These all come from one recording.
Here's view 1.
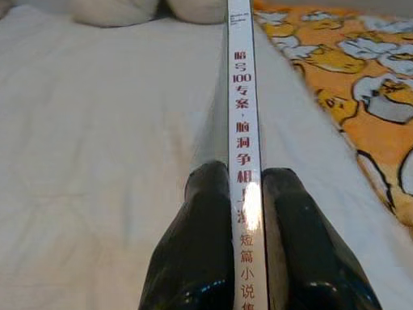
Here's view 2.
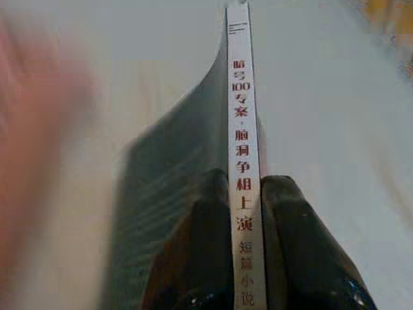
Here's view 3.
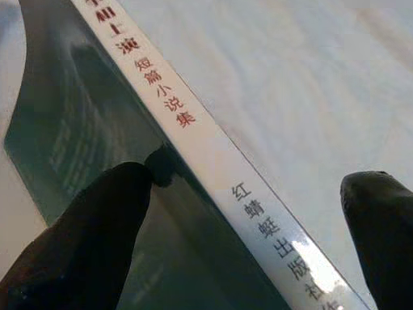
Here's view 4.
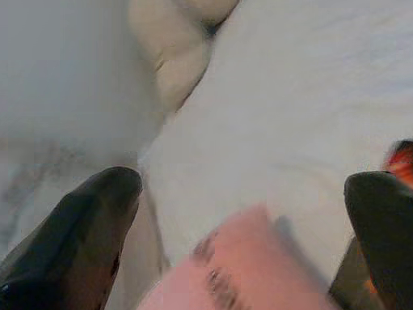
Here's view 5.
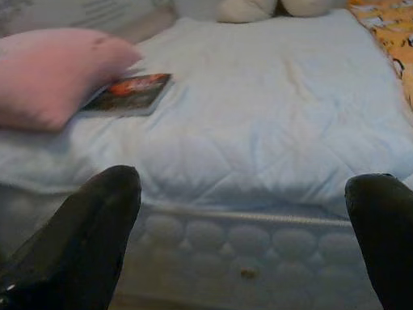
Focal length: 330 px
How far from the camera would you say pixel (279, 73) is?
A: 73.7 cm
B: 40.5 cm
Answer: A
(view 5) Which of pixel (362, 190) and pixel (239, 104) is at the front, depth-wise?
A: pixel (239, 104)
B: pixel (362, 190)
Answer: B
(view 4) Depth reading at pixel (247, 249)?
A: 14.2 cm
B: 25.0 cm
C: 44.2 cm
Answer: B
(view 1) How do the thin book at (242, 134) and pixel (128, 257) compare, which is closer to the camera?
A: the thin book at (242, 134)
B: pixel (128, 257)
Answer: A
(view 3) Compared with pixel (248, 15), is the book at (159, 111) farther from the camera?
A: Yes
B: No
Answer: B
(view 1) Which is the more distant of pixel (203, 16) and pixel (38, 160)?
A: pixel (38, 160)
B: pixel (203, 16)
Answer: B
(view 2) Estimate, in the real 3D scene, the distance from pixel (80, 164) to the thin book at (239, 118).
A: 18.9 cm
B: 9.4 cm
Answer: A
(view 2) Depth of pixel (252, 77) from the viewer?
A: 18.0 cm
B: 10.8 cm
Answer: B
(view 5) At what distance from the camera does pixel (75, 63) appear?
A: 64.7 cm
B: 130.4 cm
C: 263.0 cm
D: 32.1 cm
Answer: A
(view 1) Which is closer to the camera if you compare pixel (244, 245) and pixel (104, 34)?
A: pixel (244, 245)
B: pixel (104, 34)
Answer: A
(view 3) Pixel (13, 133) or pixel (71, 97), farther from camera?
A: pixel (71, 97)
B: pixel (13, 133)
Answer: B
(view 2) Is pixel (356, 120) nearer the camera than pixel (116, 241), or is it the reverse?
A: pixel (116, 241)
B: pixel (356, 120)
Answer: A
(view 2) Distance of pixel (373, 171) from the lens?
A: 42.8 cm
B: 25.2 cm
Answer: A
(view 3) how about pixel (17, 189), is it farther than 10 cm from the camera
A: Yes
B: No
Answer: A
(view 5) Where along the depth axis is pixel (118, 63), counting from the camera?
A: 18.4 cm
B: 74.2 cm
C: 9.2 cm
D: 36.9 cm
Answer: B
